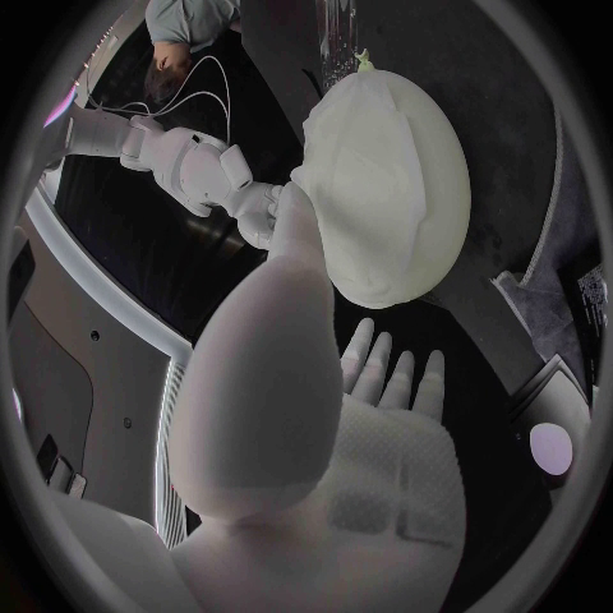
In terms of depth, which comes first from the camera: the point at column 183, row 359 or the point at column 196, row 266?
The point at column 196, row 266
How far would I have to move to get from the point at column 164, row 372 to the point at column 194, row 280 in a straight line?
66.6 cm
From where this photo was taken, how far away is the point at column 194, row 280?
116.5 cm
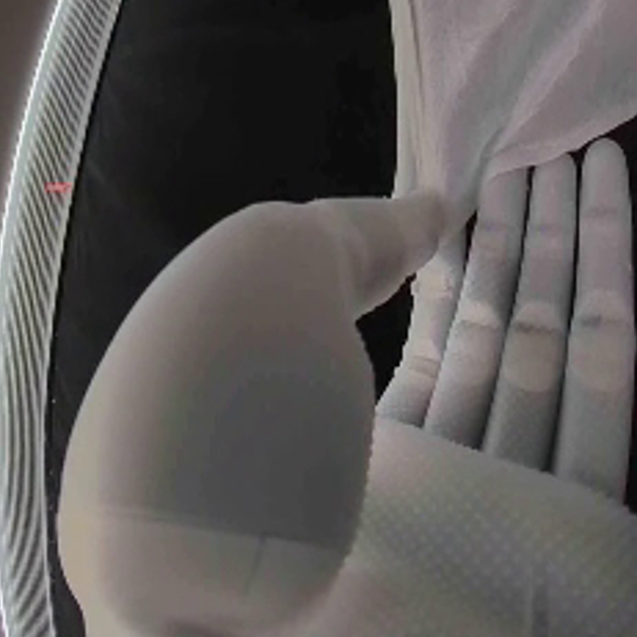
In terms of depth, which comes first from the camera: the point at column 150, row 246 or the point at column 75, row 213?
The point at column 150, row 246
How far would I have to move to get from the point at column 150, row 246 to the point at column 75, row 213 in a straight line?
51.7 cm
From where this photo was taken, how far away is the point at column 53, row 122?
101.3 cm
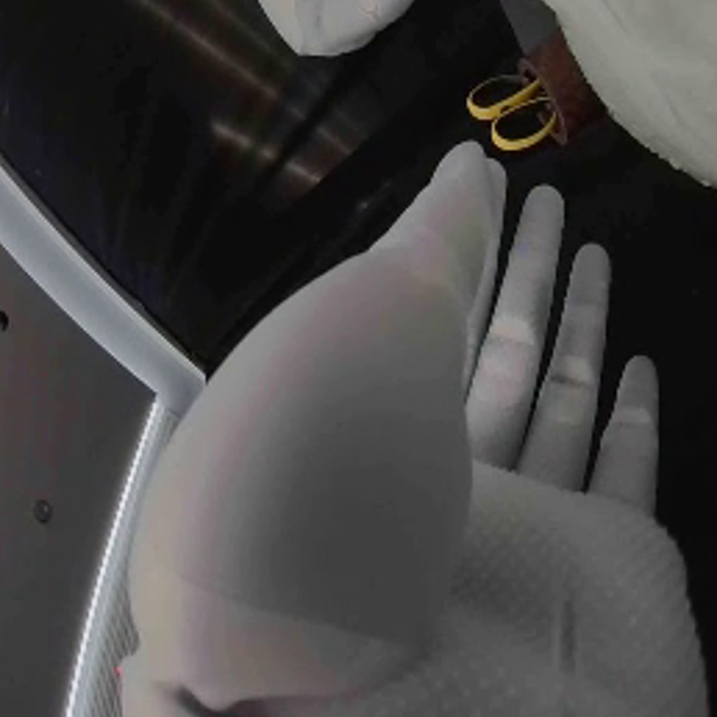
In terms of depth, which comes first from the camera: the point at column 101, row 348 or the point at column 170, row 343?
The point at column 101, row 348
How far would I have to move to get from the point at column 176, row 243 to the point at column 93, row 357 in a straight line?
47.3 cm
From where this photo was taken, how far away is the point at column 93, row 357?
121.7 cm
